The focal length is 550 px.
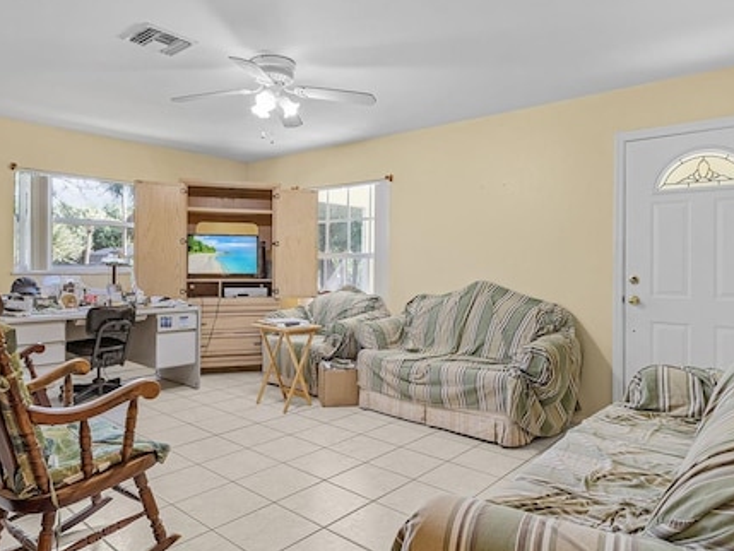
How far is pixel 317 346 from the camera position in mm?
4788

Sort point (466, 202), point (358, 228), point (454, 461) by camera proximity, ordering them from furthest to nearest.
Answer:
1. point (358, 228)
2. point (466, 202)
3. point (454, 461)

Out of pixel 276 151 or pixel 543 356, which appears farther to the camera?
pixel 276 151

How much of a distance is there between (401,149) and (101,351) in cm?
316

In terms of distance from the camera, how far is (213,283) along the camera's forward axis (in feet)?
20.0

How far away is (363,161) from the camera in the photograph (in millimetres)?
5633

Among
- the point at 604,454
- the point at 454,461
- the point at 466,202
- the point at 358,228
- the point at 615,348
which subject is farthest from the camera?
the point at 358,228

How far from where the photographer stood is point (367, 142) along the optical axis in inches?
220

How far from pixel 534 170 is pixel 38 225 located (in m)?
4.46

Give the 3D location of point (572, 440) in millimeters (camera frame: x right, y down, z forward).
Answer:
(901, 725, 2426)

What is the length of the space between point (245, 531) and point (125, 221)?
417cm

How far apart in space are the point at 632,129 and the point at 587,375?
5.91 feet

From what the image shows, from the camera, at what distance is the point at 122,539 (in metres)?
2.37

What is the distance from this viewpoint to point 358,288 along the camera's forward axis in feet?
18.9

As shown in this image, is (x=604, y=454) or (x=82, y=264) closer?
(x=604, y=454)

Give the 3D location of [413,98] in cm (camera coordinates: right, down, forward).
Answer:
(35, -135, 418)

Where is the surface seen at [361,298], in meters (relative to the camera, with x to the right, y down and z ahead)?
(-0.05, 0.22, 5.32)

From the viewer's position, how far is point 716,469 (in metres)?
1.22

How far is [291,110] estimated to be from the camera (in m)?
3.56

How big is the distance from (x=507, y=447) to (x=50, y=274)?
4.32 m

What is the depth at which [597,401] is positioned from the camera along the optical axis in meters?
4.03

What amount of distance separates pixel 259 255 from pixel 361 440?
3.09 m
